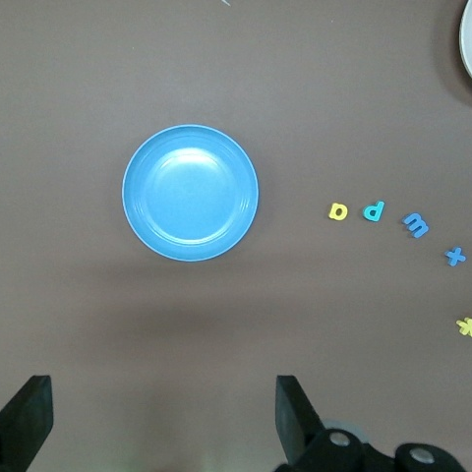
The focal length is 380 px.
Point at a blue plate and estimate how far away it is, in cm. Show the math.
Pixel: (189, 182)
Edges: (122, 193), (258, 193)
Apparent size = 258 - 122 = 136 px
Physical size ≈ 19.6 cm
Distance from the camera = focal length · physical size / apparent size = 380 · 19.6 / 136 = 54.8 cm
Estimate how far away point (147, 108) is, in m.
0.554
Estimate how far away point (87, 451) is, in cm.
65.2
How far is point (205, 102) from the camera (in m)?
0.552
